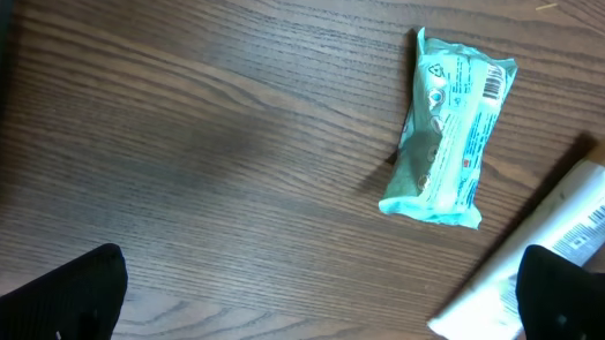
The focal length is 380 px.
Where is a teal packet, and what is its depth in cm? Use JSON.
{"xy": [464, 80], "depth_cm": 24.1}
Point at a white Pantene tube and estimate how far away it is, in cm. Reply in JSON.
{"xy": [574, 220], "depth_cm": 28.4}
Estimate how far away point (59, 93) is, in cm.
21.5
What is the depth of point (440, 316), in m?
0.318
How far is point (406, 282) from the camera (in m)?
0.302
